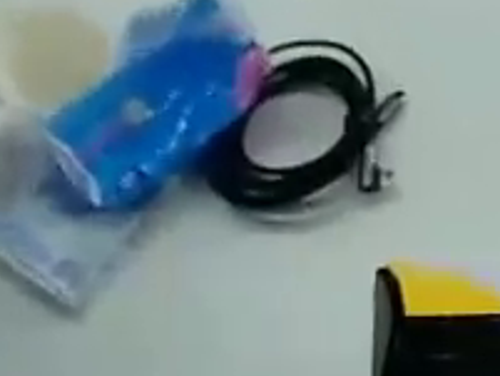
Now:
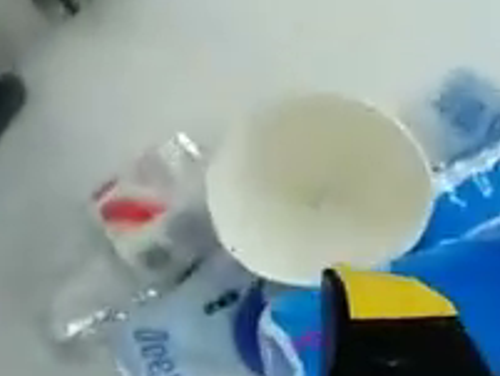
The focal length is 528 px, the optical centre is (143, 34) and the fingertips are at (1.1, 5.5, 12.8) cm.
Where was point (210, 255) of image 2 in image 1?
[24, 169]
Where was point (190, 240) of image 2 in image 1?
[9, 160]
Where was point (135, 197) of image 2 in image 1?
out of view
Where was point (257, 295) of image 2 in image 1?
[56, 160]
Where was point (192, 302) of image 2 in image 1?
[24, 198]
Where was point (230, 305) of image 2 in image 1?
[48, 188]
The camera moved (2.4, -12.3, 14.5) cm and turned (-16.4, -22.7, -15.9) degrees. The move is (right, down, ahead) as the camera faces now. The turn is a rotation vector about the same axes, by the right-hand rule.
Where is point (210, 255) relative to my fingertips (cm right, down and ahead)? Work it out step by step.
Match in image 1: (24, 169)
Lens distortion: large, but it mostly cancels out here
Without the rotation = (24, 169) rotated by (16.4, 22.7, 15.9) degrees = (225, 7)
Parallax in y = 7 − 255 = -248 px
Pixels from centre = 7 − 34 = -27 px
Depth = (focal length × move down − pixels from centre × move ahead) ÷ parallax = (528 × (-12.3) − (-27) × 14.5) ÷ (-248) = (-6494.4 − (-391.5)) ÷ (-248) = -6102.9 ÷ (-248) = 24.6 cm
Right of the camera ≈ 3.3 cm
Down from the camera ≈ 11.0 cm
Offset = (right, down, depth) − fingertips = (3.3, 11.0, 24.6) − (1.1, 5.5, 12.8) = (2.2, 5.5, 11.8) cm
Would the fingertips close on that exact spot? no
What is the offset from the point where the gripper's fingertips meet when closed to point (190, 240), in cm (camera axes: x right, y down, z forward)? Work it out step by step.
Match in image 1: (9, 160)
Lens distortion: large, but it mostly cancels out here
Without the rotation = (9, 160) rotated by (16.4, 22.7, 15.9) degrees = (214, -6)
Parallax in y = -6 − 240 = -246 px
Pixels from centre = -6 − 34 = -40 px
Depth = (focal length × move down − pixels from centre × move ahead) ÷ parallax = (528 × (-12.3) − (-40) × 14.5) ÷ (-246) = (-6494.4 − (-580)) ÷ (-246) = -5914.4 ÷ (-246) = 24.0 cm
Right of the camera ≈ 2.3 cm
Down from the camera ≈ 9.9 cm
Offset = (right, down, depth) − fingertips = (2.3, 9.9, 24.0) − (1.1, 5.5, 12.8) = (1.2, 4.4, 11.2) cm
Would the fingertips close on that exact spot? no
